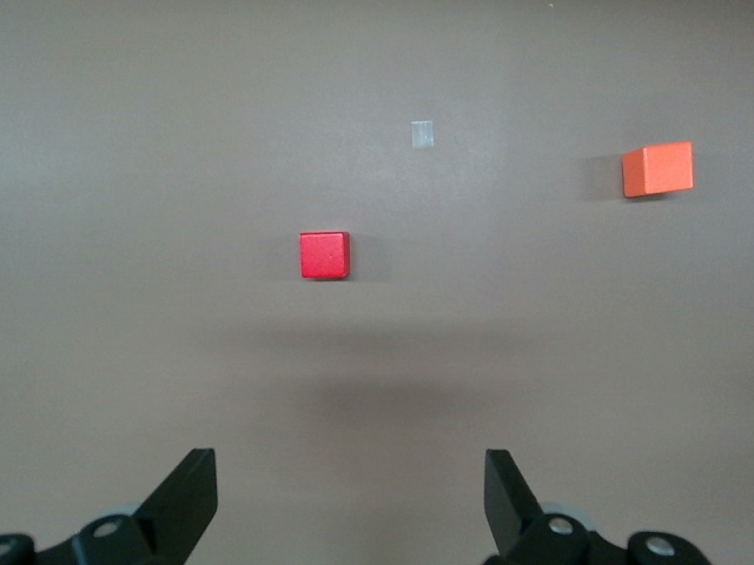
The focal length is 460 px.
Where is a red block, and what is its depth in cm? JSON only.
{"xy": [324, 254], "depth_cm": 50.8}
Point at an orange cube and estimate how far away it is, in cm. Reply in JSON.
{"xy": [659, 168], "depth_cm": 47.3}
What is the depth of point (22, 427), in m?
0.587
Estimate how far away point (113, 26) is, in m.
0.520
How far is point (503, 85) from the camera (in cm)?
51.1
